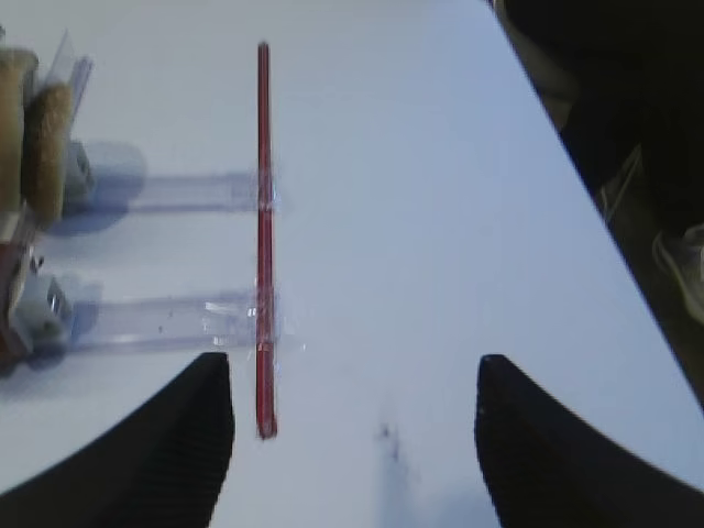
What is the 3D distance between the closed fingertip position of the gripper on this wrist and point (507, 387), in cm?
3.6

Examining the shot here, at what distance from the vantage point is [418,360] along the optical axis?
0.339m

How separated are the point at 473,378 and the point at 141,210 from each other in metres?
0.262

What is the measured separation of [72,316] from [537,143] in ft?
1.292

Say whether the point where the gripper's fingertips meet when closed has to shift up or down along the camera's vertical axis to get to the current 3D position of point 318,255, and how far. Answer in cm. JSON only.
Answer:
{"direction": "up", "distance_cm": 2.7}

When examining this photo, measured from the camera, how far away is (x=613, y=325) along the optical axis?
0.369 metres

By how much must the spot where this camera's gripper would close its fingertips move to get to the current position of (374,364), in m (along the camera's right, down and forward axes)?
(0.012, 0.040, 0.215)

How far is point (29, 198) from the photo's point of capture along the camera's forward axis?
350 mm

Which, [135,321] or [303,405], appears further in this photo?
[135,321]

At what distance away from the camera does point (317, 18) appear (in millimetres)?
583

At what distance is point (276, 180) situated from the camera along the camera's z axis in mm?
426

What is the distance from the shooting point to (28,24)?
0.527 m

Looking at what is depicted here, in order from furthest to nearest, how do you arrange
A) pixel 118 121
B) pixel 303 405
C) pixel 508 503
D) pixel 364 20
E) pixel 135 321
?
1. pixel 364 20
2. pixel 118 121
3. pixel 135 321
4. pixel 303 405
5. pixel 508 503

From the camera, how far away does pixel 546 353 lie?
1.148ft

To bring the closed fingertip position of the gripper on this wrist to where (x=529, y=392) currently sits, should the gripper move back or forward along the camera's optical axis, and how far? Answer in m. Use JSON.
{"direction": "back", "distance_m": 0.021}

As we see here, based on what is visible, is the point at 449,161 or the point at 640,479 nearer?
the point at 640,479

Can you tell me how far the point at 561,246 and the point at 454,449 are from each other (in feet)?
0.603

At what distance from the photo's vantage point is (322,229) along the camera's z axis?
40.0cm

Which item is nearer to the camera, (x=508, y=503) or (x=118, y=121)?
(x=508, y=503)

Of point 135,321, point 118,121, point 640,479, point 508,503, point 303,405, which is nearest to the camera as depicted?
point 640,479

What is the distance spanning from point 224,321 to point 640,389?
0.266 metres

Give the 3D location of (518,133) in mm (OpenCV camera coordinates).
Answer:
(149, -103, 490)

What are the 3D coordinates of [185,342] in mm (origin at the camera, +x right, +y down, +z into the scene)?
(-105, 59, 333)

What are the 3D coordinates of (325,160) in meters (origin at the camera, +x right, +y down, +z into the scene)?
(-0.025, -0.073, 0.446)

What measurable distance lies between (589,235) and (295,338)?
0.242m

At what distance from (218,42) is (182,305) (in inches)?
12.11

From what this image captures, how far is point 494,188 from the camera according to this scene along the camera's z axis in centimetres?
44.2
